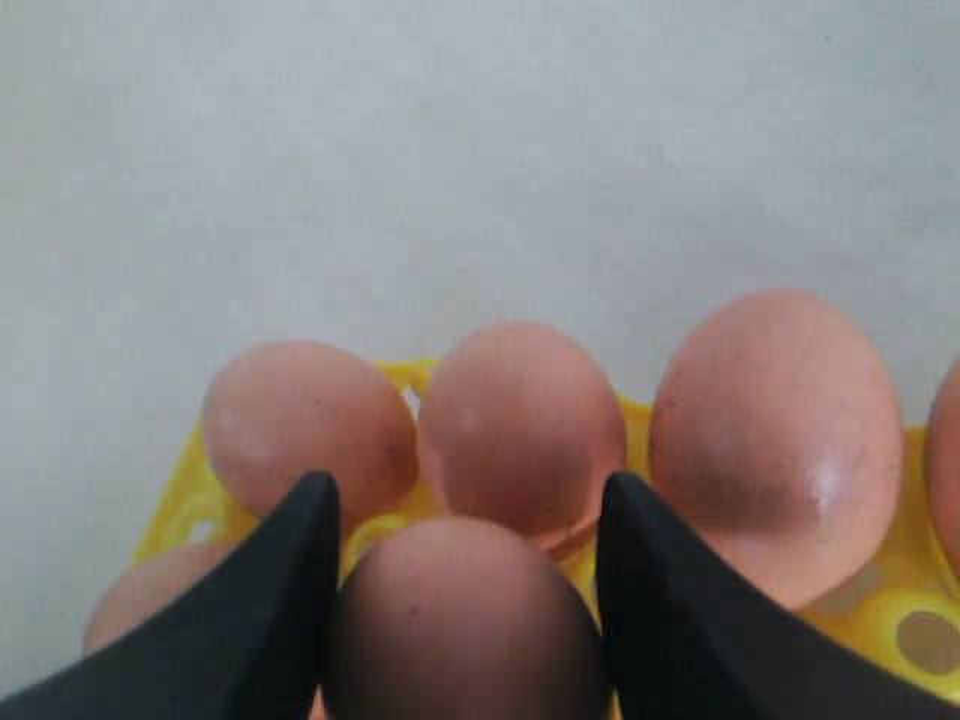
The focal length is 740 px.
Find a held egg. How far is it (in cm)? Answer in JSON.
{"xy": [518, 420], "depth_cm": 13.4}
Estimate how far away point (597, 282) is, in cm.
23.5
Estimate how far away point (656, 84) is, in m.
0.28
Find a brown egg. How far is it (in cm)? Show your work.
Pixel: (458, 623)
Edge pixels: (336, 618), (591, 618)
Size in the image = 591 - 336 = 255 px
True size ≈ 3.5 cm
Depth = focal length × true size / size in the image = 740 × 3.5 / 255 = 10.2 cm
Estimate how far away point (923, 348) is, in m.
0.19
